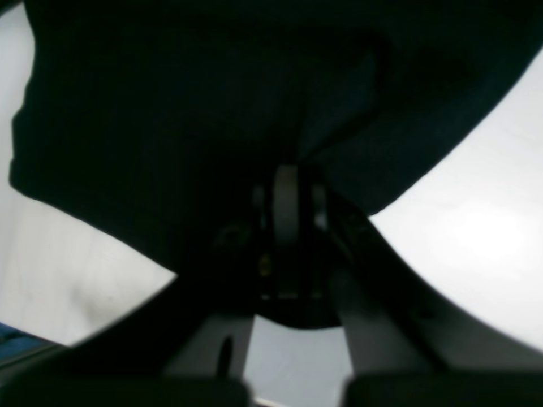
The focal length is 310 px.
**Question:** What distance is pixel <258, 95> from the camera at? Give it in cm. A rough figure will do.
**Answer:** About 16 cm.

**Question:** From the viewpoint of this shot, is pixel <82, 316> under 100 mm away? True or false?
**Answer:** false

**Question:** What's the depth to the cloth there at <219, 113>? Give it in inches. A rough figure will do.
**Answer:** The depth is 6 in.

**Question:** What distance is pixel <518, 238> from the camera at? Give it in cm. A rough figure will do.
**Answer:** Close to 16 cm.

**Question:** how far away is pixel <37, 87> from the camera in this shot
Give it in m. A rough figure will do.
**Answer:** Roughly 0.17 m.

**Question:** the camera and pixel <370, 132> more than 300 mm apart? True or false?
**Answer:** false

